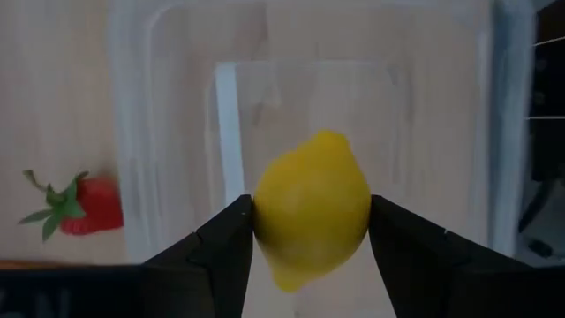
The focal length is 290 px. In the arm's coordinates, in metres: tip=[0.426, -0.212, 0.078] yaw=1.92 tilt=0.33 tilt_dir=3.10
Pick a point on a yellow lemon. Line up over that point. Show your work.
Yellow lemon: at (311, 210)
Going straight down, the gripper lands at: (310, 211)
Gap right in the picture ≈ -0.005 m
Gap up in the picture ≈ 0.005 m
Picture right, in the arm's axes = (cos(yaw), sin(yaw)) = (cos(1.92), sin(1.92)) = (-0.342, 0.940)
Picture up, in the arm's axes = (-sin(yaw), cos(yaw)) = (-0.940, -0.342)
Move = gap right × picture right + gap up × picture up = -0.005 × (-0.342, 0.940) + 0.005 × (-0.940, -0.342) = (-0.003, -0.006) m
Target = tip + move = (0.426, -0.212) + (-0.003, -0.006) = (0.423, -0.218) m
Distance to move = √((-0.003)² + (-0.006)²) = 0.007 m
Lined up before moving (within 0.02 m)? 0.007 < 0.02, so yes
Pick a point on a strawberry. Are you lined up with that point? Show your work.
Strawberry: at (84, 205)
Going straight down, the gripper lands at: (310, 211)
Gap right in the picture ≈ -0.109 m
Gap up in the picture ≈ -0.005 m (as if seen from straight overhead; perspective puts the point's pixel above the landing spot)
Picture right, in the arm's axes = (cos(yaw), sin(yaw)) = (cos(1.92), sin(1.92)) = (-0.342, 0.940)
Picture up, in the arm's axes = (-sin(yaw), cos(yaw)) = (-0.940, -0.342)
Move = gap right × picture right + gap up × picture up = -0.109 × (-0.342, 0.940) + (-0.005) × (-0.940, -0.342) = (0.042, -0.101) m
Target = tip + move = (0.426, -0.212) + (0.042, -0.101) = (0.468, -0.313) m
Distance to move = √(0.042² + (-0.101)²) = 0.109 m
Lined up (within 0.02 m)? 0.109 ≥ 0.02, so no
